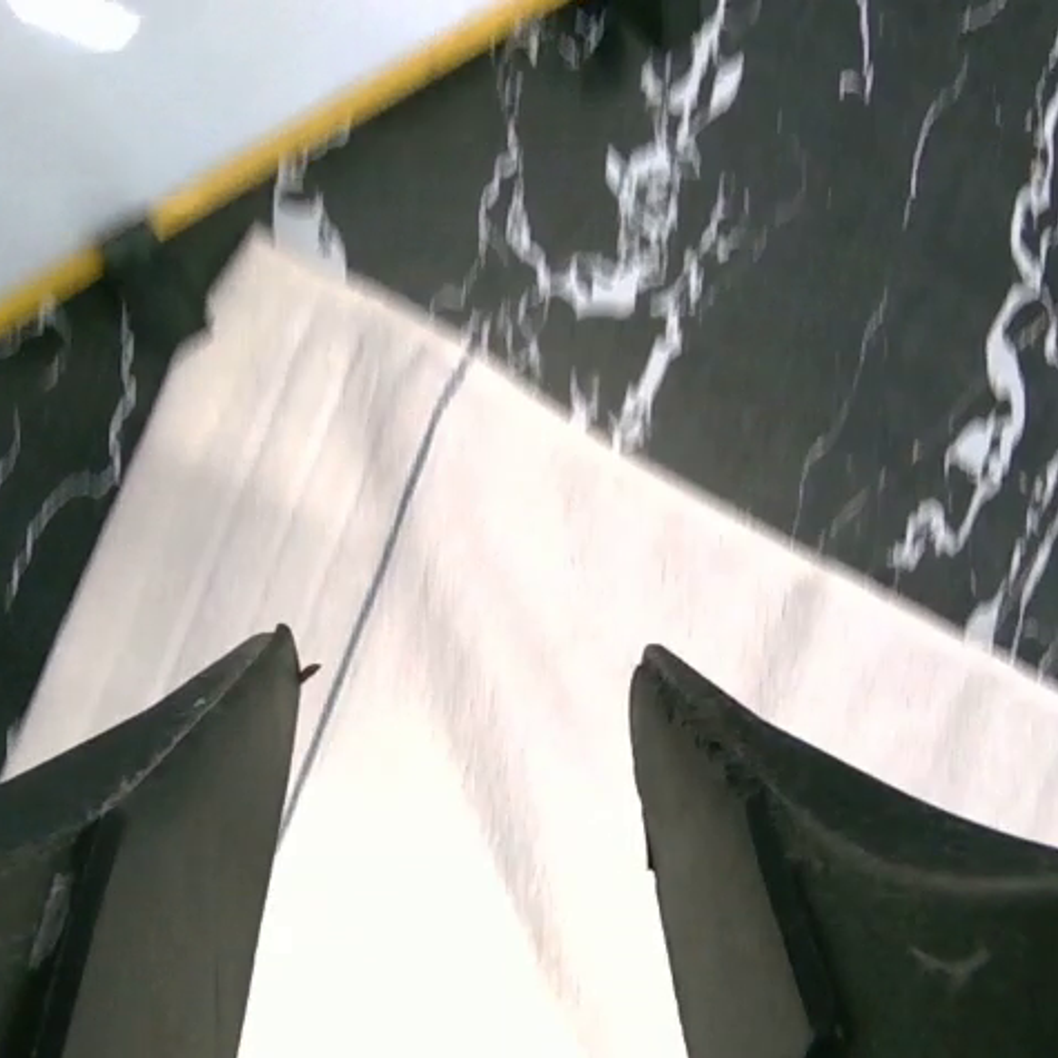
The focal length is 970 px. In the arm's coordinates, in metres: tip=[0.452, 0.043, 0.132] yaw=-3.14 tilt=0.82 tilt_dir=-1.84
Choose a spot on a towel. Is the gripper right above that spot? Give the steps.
Towel: pixel (373, 502)
Spot straight below the gripper: (347, 576)
Gap right in the image ≈ 0.007 m
Gap up in the image ≈ 0.020 m
Image right, in the arm's axes = (cos(yaw), sin(yaw)) = (cos(-3.14), sin(-3.14)) = (-1.000, -0.002)
Image up, in the arm's axes = (-sin(yaw), cos(yaw)) = (0.002, -1.000)
Move = gap right × image right + gap up × image up = 0.007 × (-1.000, -0.002) + 0.020 × (0.002, -1.000) = (-0.007, -0.020) m
Target = tip + move = (0.452, 0.043) + (-0.007, -0.020) = (0.445, 0.023) m
Distance to move = √((-0.007)² + (-0.020)²) = 0.021 m
Lined up (within 0.02 m)? 0.021 ≥ 0.02, so no
